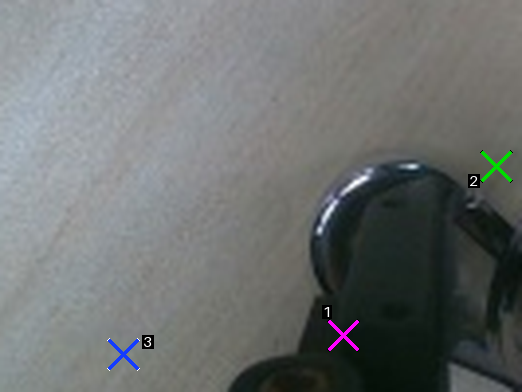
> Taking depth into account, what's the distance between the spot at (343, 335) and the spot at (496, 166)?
Estimated: 5.2 centimeters.
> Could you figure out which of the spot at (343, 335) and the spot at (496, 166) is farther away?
That would be the spot at (496, 166).
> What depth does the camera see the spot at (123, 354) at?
Close to 11.8 centimeters.
